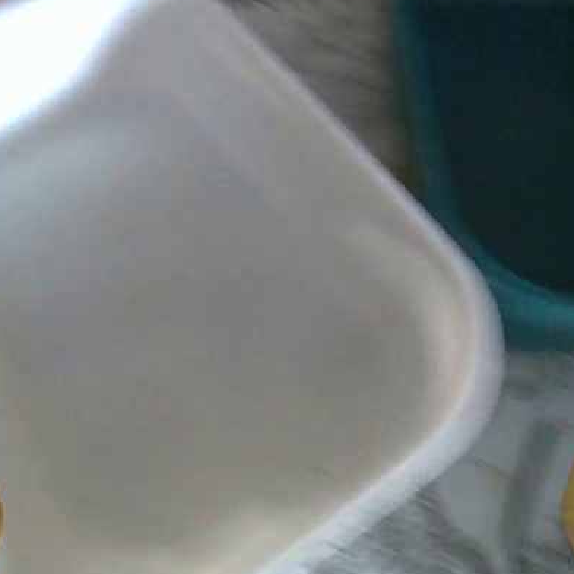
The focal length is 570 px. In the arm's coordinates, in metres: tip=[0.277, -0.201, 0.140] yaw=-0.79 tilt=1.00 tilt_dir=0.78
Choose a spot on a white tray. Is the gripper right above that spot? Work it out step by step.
White tray: pixel (162, 354)
Where the gripper would land: (280, 561)
Offset right in the image ≈ -0.046 m
Offset up in the image ≈ 0.076 m
Image right, in the arm's axes = (cos(yaw), sin(yaw)) = (cos(-0.79), sin(-0.79)) = (0.704, -0.710)
Image up, in the arm's axes = (-sin(yaw), cos(yaw)) = (0.710, 0.704)
Move = offset right × image right + offset up × image up = -0.046 × (0.704, -0.710) + 0.076 × (0.710, 0.704) = (0.022, 0.086) m
Goal = tip + move = (0.277, -0.201) + (0.022, 0.086) = (0.299, -0.115) m
Length of the move = √(0.022² + 0.086²) = 0.089 m
Lined up (within 0.02 m)? 0.089 ≥ 0.02, so no
